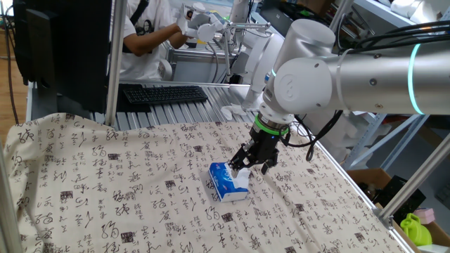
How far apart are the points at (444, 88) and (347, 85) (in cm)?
12.4
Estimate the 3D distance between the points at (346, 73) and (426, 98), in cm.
11.2
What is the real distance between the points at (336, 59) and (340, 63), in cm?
1.7
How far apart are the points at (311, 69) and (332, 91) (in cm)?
5.3
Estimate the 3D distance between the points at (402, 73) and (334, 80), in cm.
9.9
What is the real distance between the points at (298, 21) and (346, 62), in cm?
20.7
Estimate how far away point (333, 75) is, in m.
0.49
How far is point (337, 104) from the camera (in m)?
0.50
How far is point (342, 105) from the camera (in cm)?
49.9
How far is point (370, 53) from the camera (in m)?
0.46
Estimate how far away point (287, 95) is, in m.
0.56
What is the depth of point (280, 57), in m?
0.70
